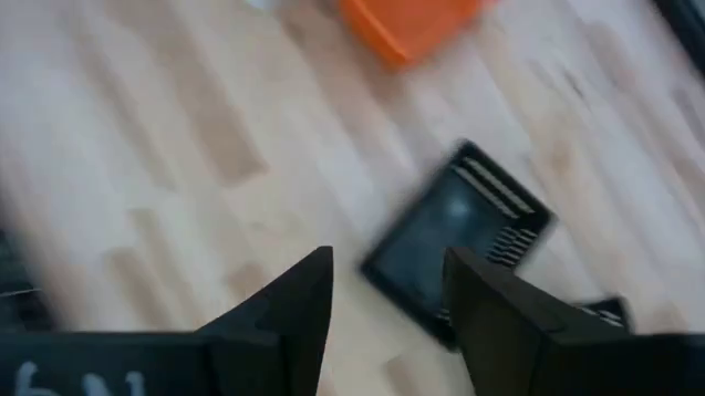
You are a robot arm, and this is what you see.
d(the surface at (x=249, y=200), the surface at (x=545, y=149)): 32.1 centimeters
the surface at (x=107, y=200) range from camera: 34.6 centimeters
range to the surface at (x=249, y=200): 35.8 centimeters
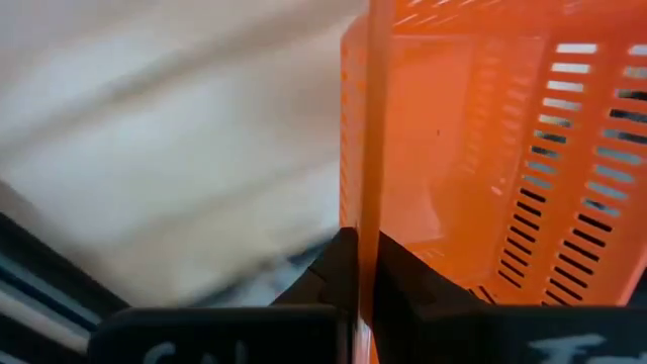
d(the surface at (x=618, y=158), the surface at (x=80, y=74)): 24.4 centimeters
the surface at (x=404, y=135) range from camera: 16.5 centimeters
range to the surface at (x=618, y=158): 14.2 centimeters
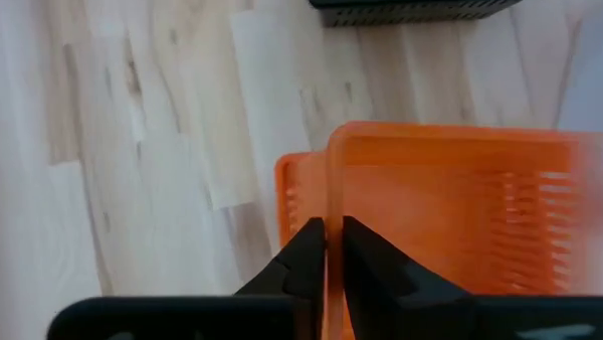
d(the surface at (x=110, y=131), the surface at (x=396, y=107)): 22.2 centimeters
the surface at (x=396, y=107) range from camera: 25.2 centimeters
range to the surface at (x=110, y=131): 25.0 centimeters
